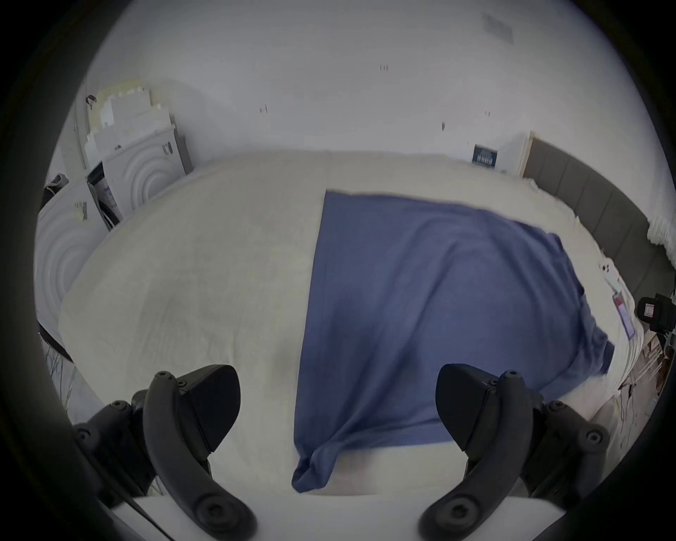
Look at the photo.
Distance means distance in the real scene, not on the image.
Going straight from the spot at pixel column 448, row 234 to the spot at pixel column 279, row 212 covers 35.7 cm.
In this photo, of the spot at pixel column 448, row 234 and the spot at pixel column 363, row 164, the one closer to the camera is the spot at pixel column 448, row 234.
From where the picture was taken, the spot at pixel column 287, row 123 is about 88.3 cm away.
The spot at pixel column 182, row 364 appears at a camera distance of 18.7 cm.
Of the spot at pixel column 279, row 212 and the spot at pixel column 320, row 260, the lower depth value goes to the spot at pixel column 320, row 260.
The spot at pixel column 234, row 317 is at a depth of 24.1 cm.
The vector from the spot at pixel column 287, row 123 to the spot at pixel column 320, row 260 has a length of 101.8 cm.
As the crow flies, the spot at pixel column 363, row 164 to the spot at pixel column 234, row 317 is 66.9 cm.
